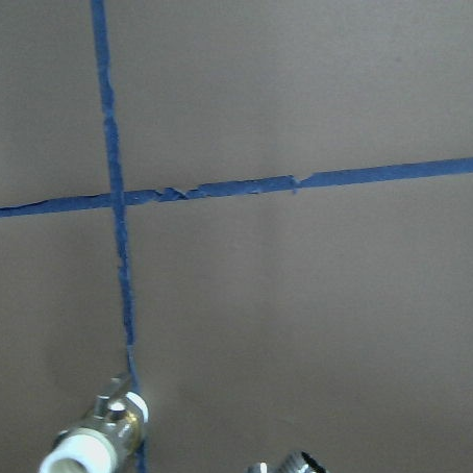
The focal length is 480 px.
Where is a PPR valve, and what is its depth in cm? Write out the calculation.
Pixel: (82, 468)
Edge pixels: (70, 426), (125, 461)
Size in pixels = sqrt((125 - 70)**2 + (461 - 426)**2) = 65 px
Actual size ~ 3.8 cm
Depth = focal length * actual size / size in pixels = 480 * 3.8 / 65 = 28.1 cm
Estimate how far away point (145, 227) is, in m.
0.347
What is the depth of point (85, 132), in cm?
35.0
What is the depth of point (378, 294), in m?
0.332
